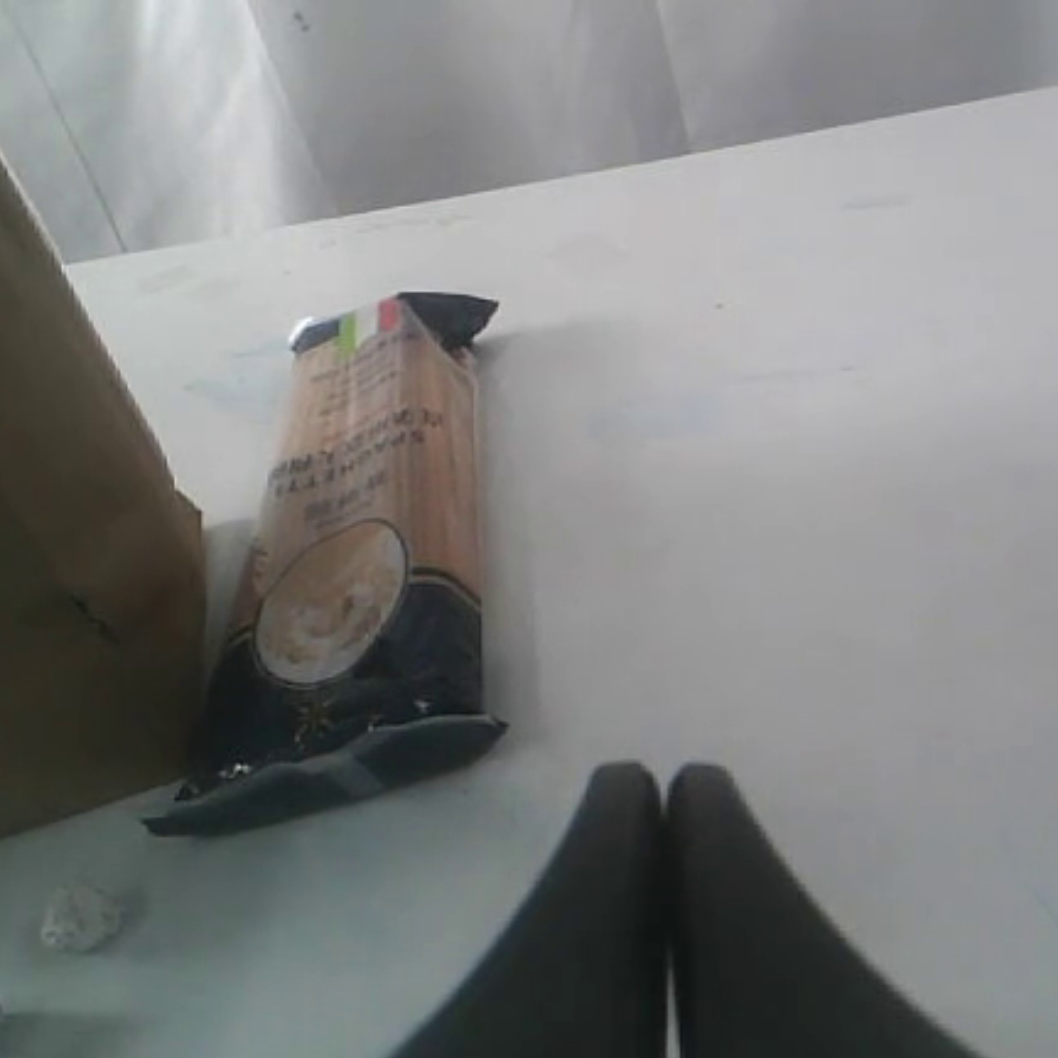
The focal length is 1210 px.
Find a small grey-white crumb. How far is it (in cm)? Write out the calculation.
Position in the image: (82, 919)
Edge pixels: (45, 918), (121, 918)
Size in pixels = 121 − 45 = 76 px
Real size ≈ 2.1 cm
Depth = focal length × real size / size in pixels = 1210 × 2.1 / 76 = 33.4 cm
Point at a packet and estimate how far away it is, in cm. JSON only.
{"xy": [342, 698], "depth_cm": 33.6}
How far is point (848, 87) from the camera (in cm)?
71.1
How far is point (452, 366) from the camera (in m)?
0.486
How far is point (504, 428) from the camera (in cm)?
48.8
